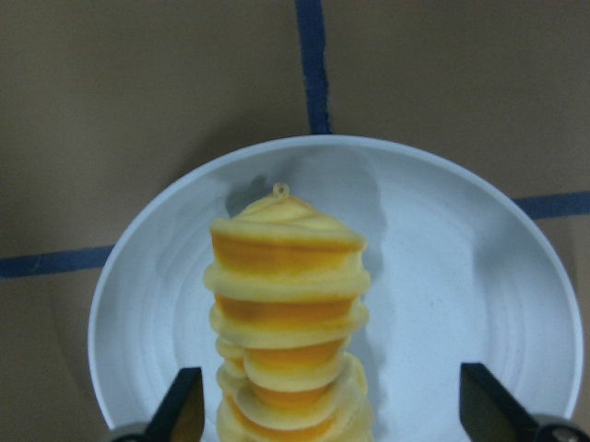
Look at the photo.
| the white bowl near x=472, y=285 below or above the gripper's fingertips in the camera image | Above. |
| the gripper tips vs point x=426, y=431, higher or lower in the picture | Higher. |
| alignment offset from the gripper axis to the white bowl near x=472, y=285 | Right by 2.5 inches, up by 1.1 inches. |
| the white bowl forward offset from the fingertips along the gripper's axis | 1.1 inches. |
